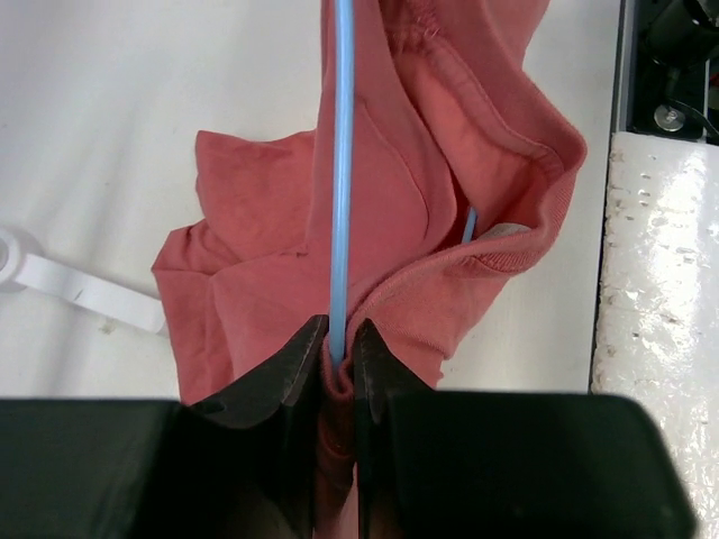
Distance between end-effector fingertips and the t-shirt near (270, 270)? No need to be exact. 219 millimeters from the fingertips.
